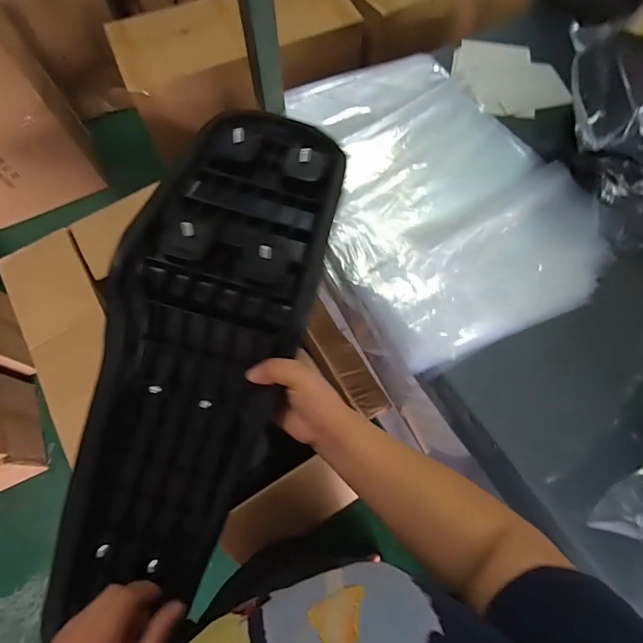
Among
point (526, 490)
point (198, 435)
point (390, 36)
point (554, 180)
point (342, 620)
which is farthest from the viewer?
point (390, 36)

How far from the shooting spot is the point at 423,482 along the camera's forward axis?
36.9 centimetres

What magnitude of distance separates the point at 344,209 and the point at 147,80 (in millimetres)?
966

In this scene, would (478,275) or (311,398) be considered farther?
(478,275)

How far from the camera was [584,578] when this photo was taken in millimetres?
295

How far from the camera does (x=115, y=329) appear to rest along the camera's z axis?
395 mm

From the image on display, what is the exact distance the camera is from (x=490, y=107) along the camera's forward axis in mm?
781

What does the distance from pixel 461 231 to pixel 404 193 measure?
12.1cm

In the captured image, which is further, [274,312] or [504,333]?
[504,333]

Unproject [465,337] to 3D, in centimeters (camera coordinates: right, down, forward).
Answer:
(21.6, 2.3, 61.1)

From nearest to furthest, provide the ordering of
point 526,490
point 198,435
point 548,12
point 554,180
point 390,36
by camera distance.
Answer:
point 198,435 < point 526,490 < point 554,180 < point 548,12 < point 390,36

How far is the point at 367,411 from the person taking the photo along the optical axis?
873 mm

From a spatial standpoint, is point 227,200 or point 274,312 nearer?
point 274,312

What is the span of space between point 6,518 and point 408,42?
208.6 cm

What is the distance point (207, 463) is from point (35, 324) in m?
0.791

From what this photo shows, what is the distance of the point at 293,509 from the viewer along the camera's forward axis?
2.544 ft

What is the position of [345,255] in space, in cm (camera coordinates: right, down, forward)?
(4.0, -10.9, 66.3)

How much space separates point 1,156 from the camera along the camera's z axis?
126.5 centimetres

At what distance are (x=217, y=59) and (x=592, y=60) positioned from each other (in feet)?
3.611

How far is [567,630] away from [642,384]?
1.787 feet

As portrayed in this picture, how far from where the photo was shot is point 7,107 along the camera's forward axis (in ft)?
3.818

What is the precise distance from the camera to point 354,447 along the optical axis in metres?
0.392

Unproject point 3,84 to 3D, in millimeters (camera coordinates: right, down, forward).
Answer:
(-908, -678, 1118)
